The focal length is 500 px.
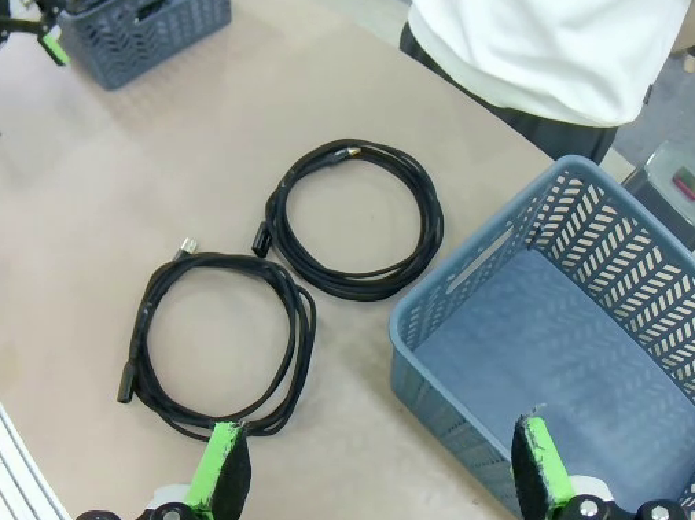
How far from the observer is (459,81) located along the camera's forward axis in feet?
1.866

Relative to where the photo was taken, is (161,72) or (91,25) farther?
(161,72)

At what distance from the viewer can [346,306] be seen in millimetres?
432

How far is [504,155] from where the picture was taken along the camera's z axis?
20.56 inches

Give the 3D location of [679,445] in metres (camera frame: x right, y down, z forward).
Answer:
(0.309, 0.170, 0.368)

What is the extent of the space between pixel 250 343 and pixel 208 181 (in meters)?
0.181

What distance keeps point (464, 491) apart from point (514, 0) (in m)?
0.475

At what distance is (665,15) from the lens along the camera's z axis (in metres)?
0.393

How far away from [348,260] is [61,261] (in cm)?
29.0

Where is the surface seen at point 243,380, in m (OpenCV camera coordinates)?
(-0.087, 0.099, 0.399)

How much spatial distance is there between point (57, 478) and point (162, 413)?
0.399 ft

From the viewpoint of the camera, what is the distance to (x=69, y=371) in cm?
39.5

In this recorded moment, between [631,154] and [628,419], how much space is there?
1726mm

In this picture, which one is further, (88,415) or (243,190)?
(243,190)

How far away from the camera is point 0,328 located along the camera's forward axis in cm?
40.9

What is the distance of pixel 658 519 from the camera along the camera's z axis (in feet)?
0.250

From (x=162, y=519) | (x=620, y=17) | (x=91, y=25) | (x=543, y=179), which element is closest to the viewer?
(x=162, y=519)

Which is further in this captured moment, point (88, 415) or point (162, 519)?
point (88, 415)

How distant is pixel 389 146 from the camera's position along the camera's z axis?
0.520 metres

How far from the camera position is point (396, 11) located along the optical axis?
82.29 inches

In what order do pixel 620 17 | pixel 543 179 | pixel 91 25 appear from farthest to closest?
1. pixel 91 25
2. pixel 620 17
3. pixel 543 179

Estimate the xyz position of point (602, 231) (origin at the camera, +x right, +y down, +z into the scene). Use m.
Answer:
(0.214, -0.027, 0.382)

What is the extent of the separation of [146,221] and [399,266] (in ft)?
0.828
